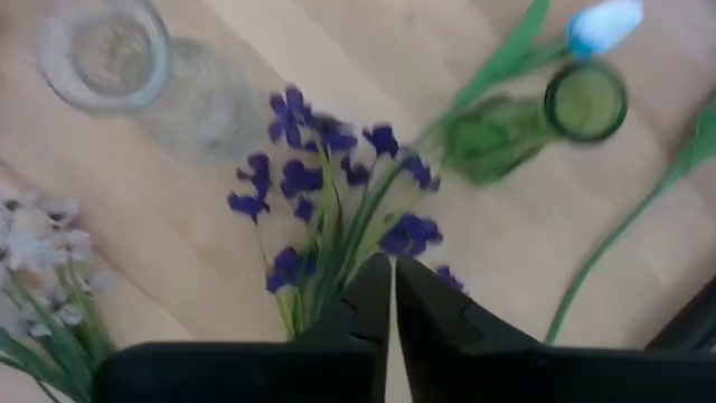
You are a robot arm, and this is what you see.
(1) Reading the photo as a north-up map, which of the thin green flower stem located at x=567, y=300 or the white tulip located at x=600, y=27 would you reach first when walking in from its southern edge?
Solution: the thin green flower stem
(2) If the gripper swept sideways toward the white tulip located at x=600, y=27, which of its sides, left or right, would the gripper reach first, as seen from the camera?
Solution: left
